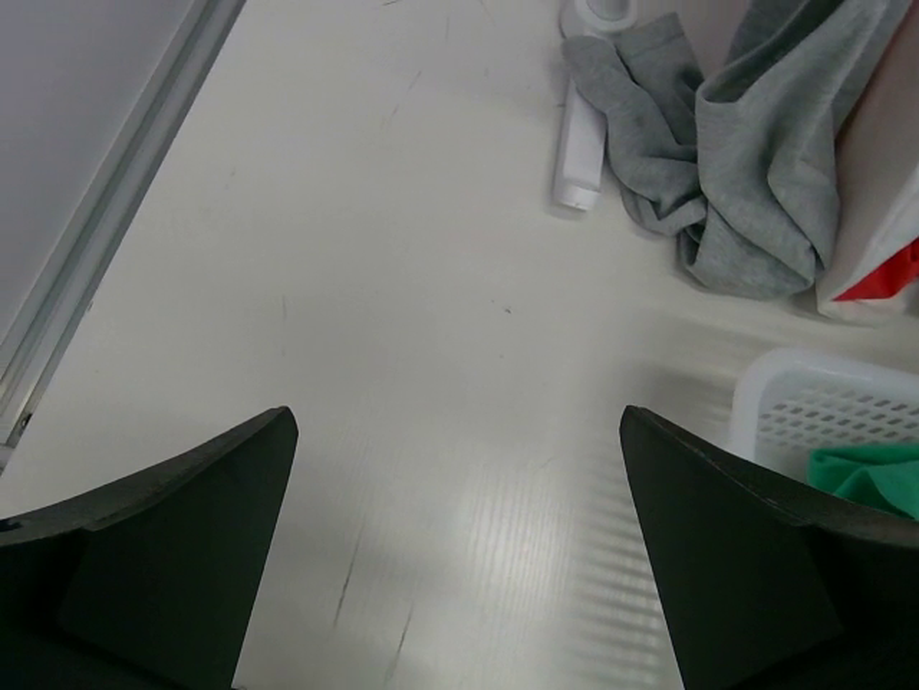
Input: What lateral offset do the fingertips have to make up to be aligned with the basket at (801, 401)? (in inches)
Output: right: 7.7in
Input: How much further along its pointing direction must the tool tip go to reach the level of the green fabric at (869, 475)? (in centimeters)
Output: 7.0cm
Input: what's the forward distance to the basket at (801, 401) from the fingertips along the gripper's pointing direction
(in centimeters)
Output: 10.1cm
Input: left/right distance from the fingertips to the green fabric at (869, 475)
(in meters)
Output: right: 0.238m
